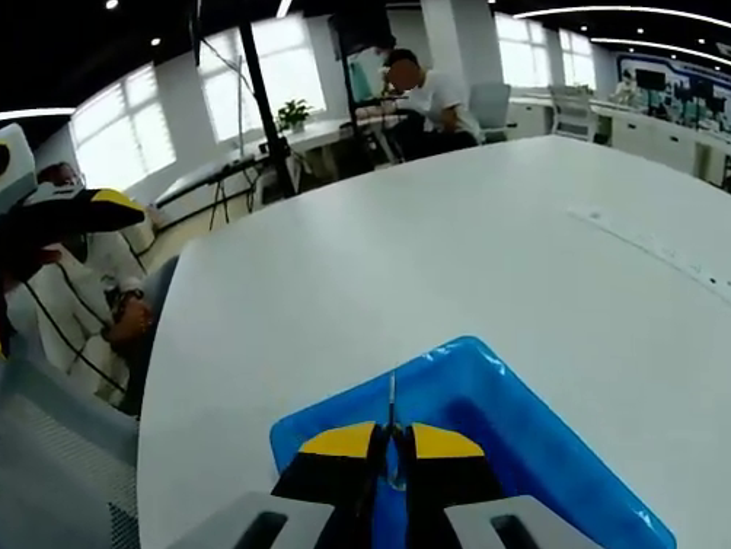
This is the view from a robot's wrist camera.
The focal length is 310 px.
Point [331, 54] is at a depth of 134.0 inches.
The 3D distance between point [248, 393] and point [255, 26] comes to 177.2 inches.
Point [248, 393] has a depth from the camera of 8.8 inches.
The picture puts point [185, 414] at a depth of 8.3 inches.
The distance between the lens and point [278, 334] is 11.0 inches.
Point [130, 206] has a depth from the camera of 6.3 inches.
